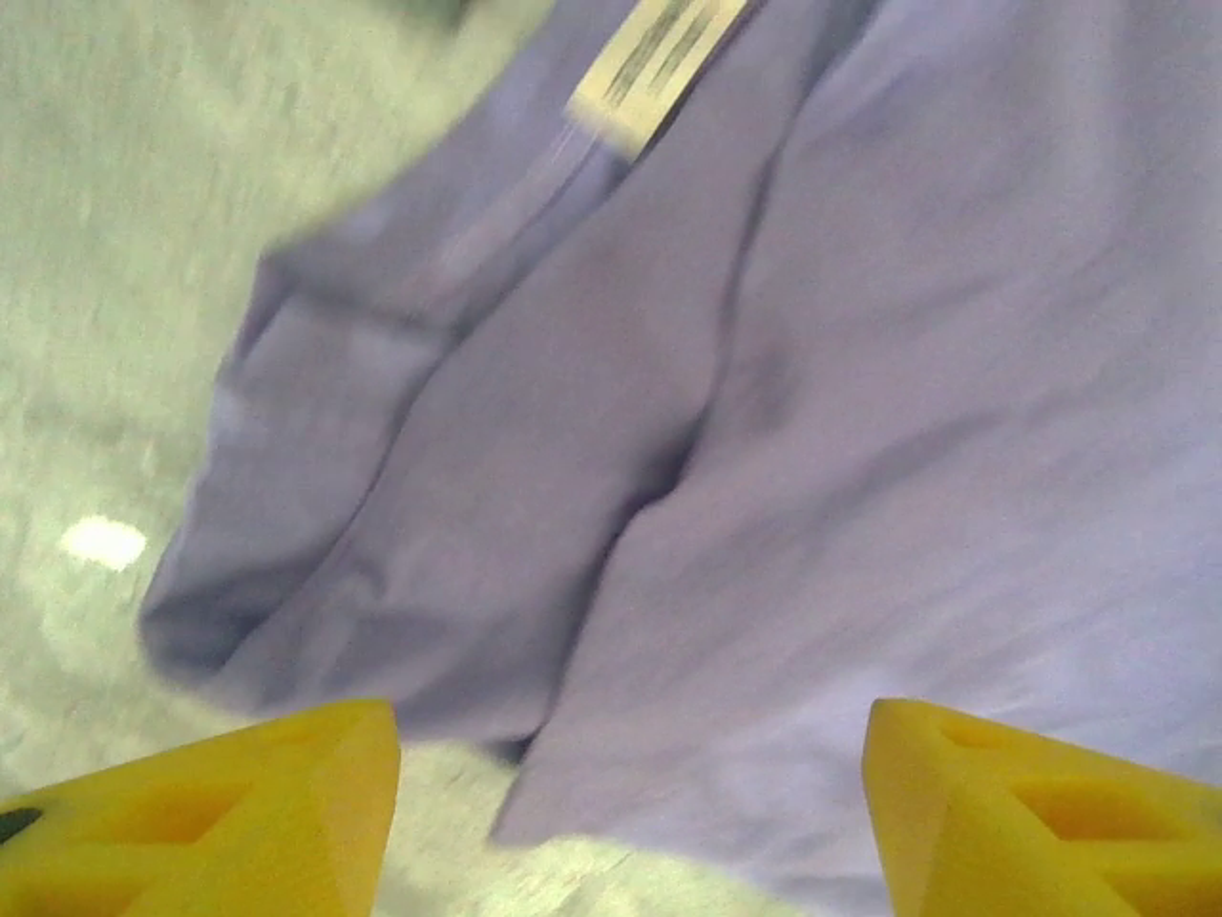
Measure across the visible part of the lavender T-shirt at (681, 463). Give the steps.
Physical span ≈ 17.7 cm
Opposite edges: (681, 107), (681, 853)
Span in the image = 853 − 107 = 746 px
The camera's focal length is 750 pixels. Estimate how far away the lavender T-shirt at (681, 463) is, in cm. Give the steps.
Distance from the camera = focal length × physical span / span in the image = 750 × 17.7 / 746 = 17.8 cm
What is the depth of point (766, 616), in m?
0.181
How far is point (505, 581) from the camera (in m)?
0.164
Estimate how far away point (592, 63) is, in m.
0.143
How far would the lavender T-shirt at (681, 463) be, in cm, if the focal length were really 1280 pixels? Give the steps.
Distance from the camera = focal length × physical span / span in the image = 1280 × 17.7 / 746 = 30.4 cm
